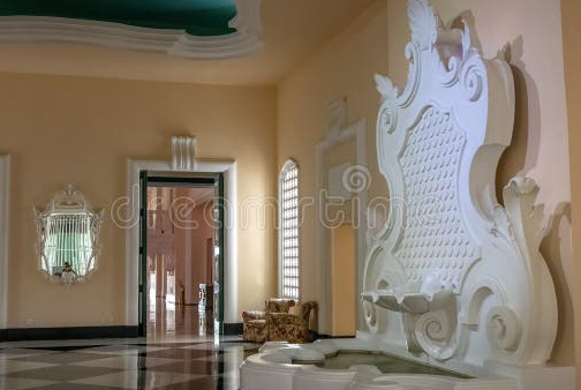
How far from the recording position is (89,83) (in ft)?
35.8

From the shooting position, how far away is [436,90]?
560 cm

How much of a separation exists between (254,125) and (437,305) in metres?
6.73

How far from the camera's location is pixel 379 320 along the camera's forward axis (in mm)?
6410

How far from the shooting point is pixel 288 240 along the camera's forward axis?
1068 centimetres

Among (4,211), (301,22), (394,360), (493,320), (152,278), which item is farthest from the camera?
(152,278)

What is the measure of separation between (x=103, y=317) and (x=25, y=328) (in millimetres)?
1045

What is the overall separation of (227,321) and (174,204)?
9.95 metres

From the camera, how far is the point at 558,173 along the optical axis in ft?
14.9

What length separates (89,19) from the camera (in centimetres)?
991

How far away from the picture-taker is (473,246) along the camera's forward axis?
4.99m

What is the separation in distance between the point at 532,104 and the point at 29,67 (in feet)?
25.4

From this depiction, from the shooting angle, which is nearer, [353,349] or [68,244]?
[353,349]

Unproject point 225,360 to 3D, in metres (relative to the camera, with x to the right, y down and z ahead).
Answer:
(-0.69, 1.76, 7.98)

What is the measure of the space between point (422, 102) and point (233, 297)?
19.8 feet

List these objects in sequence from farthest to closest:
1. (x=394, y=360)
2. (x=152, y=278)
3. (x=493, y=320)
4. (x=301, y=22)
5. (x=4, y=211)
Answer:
1. (x=152, y=278)
2. (x=4, y=211)
3. (x=301, y=22)
4. (x=394, y=360)
5. (x=493, y=320)

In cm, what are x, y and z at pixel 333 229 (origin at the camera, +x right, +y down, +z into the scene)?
(52, 41, 908)

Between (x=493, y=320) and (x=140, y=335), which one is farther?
(x=140, y=335)

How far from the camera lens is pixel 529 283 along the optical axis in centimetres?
438

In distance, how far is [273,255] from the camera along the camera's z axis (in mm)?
11340

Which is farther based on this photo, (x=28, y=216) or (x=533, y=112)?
(x=28, y=216)

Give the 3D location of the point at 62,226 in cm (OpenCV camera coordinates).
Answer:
(-321, 45, 1057)

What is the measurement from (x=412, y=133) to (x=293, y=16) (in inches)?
122
